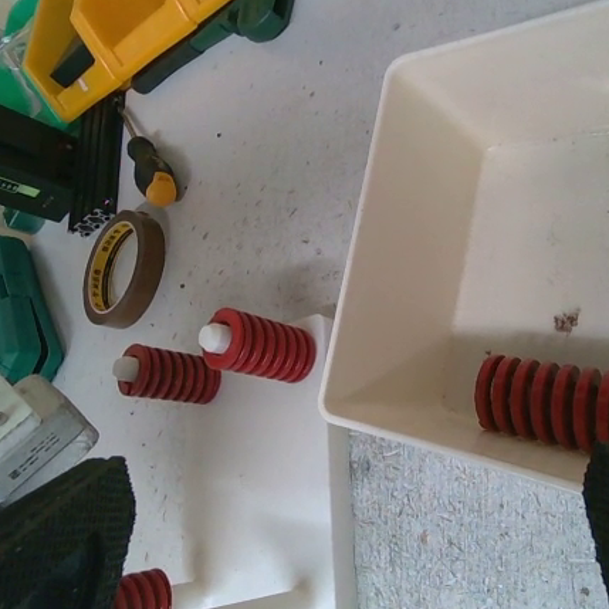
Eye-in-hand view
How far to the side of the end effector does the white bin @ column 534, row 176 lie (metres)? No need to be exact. right 0.08
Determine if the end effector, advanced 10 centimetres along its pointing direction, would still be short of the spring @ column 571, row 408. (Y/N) N
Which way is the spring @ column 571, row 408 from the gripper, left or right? right
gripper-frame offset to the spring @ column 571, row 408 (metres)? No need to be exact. right 0.08, down 0.05 and forward 0.08
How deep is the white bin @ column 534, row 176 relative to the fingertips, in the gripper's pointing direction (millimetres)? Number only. 171
